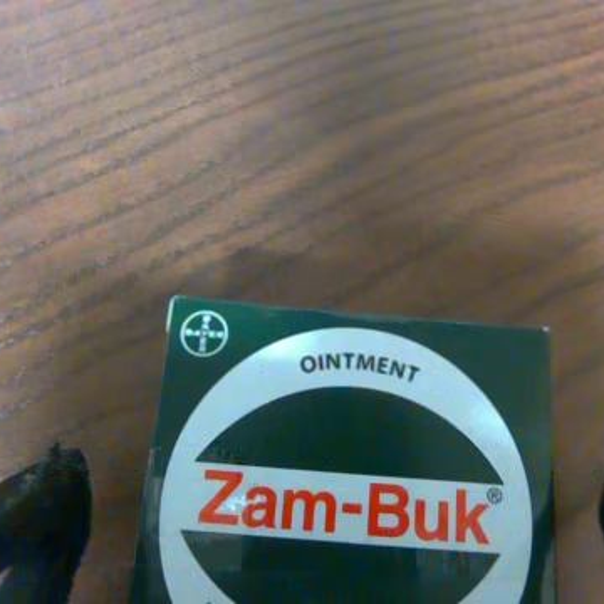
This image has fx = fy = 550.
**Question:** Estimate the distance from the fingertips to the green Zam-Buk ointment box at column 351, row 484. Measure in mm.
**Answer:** 14 mm

